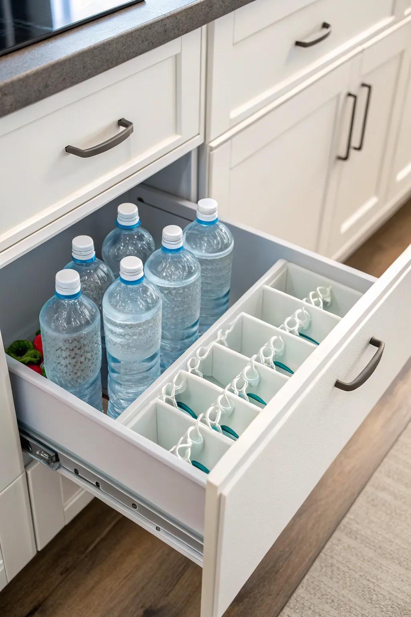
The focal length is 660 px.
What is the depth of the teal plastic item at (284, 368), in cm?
97.9
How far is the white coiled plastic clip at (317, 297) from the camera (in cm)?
106.6
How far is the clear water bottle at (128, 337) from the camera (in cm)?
96.1
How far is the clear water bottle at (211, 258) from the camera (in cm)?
109.8
